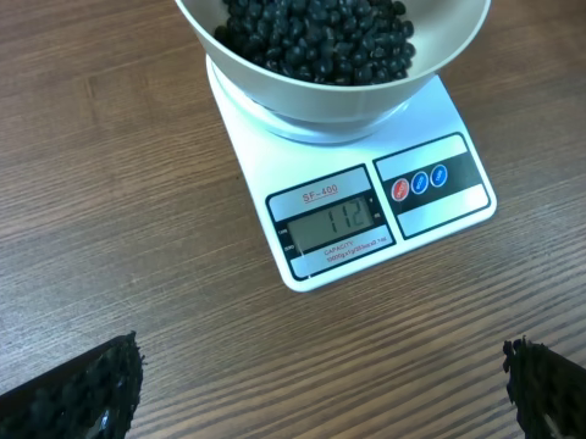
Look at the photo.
<question>Could you estimate how far the scale seen at 431,201 is from the fingertips of the gripper (centimetres)?</question>
<answer>About 18 centimeters.</answer>
